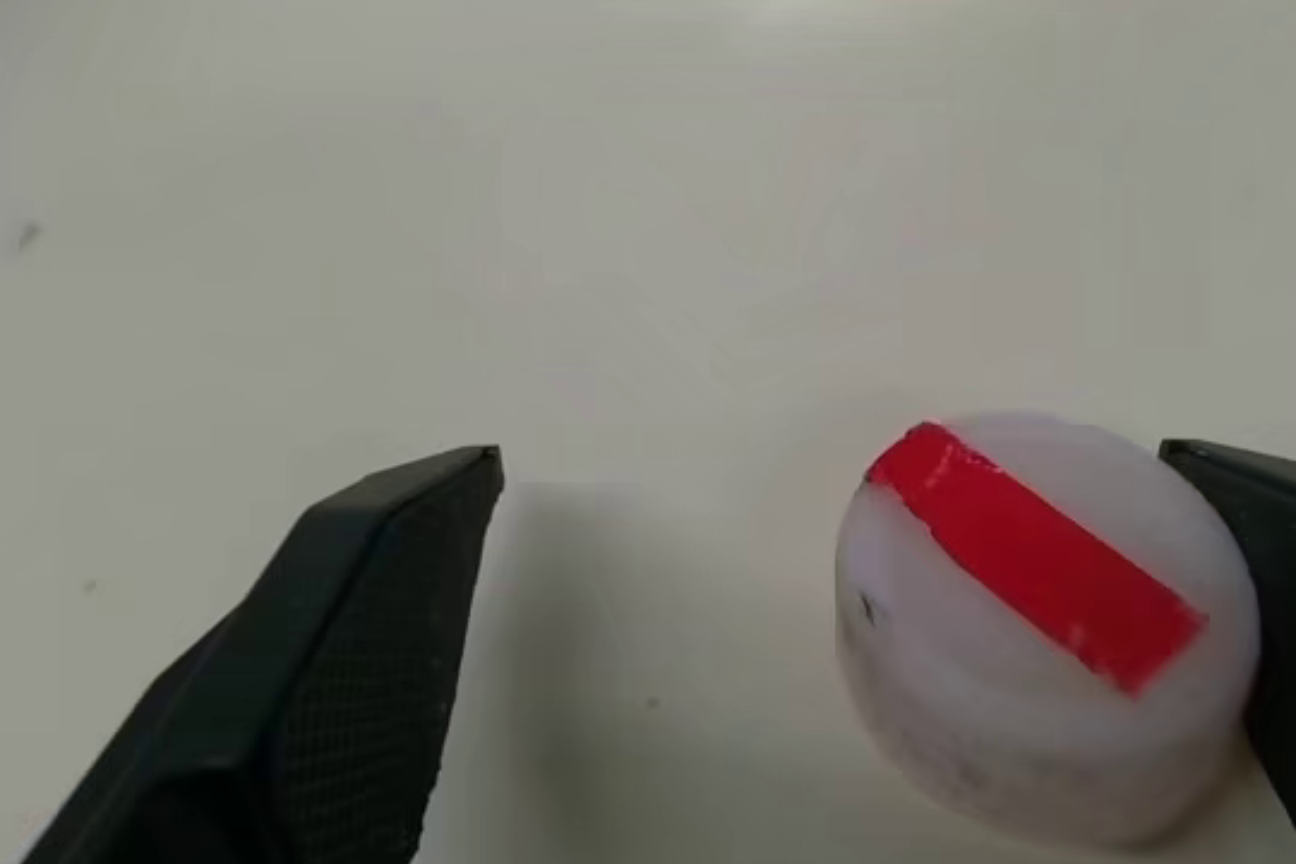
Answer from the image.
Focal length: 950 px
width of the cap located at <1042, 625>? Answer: 36 mm
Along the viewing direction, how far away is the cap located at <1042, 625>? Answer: 78 mm
